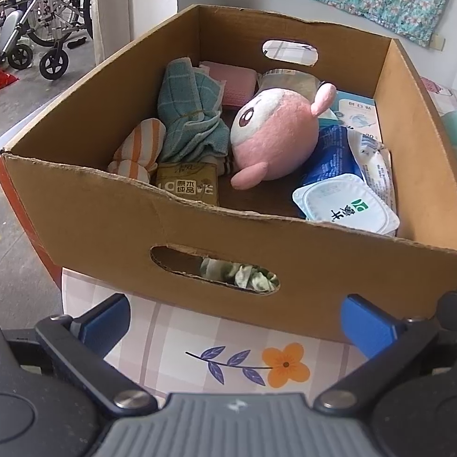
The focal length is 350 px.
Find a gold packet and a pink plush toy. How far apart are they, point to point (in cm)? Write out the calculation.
Gold packet: at (186, 185), depth ≈ 27.7 cm
Pink plush toy: at (275, 136), depth ≈ 27.6 cm
Gap in the image plane ≈ 8.1 cm
Depth gap = 27.7 - 27.6 = 0.1 cm
Total distance = √(gap in the image plane² + depth gap²) = √(8.1² + 0.1²) = 8.1 cm
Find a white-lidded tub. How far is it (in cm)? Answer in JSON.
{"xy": [347, 209], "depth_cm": 23.1}
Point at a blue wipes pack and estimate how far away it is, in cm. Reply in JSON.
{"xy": [331, 160], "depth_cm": 28.5}
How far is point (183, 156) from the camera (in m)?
0.298
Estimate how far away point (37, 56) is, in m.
1.689
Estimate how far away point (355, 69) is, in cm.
41.9
